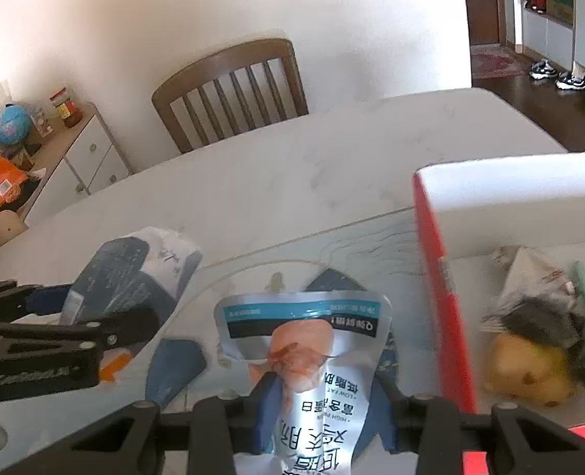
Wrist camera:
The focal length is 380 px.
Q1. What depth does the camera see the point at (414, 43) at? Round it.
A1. Around 112 centimeters.

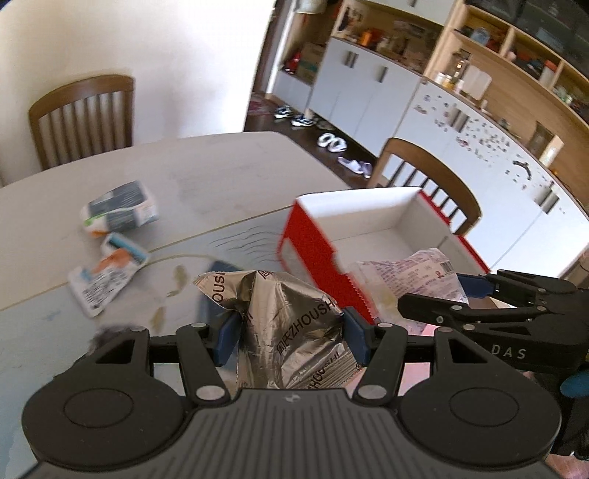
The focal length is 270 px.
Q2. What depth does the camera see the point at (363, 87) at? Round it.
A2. Around 197 centimeters.

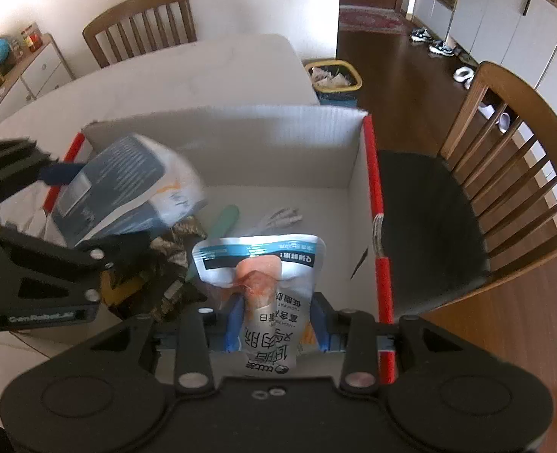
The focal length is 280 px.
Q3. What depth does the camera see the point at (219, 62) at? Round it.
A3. Around 38 centimeters.

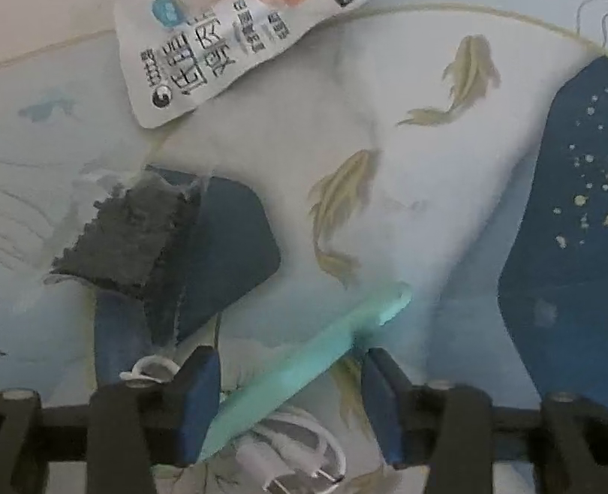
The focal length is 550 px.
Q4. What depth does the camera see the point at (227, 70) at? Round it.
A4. Around 21 centimeters.

